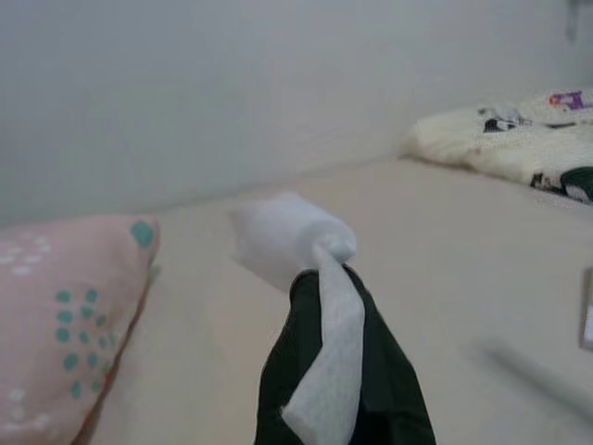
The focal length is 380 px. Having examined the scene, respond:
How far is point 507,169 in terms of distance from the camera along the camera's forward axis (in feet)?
2.133

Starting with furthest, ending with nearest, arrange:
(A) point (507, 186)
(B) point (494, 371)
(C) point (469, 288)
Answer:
(A) point (507, 186), (C) point (469, 288), (B) point (494, 371)

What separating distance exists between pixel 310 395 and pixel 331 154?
0.875 m

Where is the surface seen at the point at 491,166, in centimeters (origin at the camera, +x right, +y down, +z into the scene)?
(35.0, -11.0, 68.4)

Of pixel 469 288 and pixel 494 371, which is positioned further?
pixel 469 288

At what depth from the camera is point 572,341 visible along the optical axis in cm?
31.9

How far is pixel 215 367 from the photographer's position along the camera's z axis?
13.90 inches

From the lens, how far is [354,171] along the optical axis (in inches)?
34.12

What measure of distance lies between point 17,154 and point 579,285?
0.995m

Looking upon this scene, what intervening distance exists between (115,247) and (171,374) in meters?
0.154

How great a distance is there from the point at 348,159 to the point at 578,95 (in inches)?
23.95

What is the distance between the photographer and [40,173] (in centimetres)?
79.8

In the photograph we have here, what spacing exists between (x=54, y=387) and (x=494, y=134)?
814 millimetres

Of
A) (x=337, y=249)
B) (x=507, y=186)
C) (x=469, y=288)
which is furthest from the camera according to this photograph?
(x=507, y=186)

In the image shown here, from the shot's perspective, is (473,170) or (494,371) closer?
(494,371)

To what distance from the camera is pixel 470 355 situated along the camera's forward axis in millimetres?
322

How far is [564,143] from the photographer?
63.7cm

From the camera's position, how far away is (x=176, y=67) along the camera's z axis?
2.639 ft

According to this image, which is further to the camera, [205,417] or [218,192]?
[218,192]

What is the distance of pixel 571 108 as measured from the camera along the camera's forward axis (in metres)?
0.895

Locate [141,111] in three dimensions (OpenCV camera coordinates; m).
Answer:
(-0.346, -0.249, 0.809)

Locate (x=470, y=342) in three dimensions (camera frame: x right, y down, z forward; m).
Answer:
(0.152, 0.104, 0.335)

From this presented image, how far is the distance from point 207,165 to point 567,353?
73.8cm
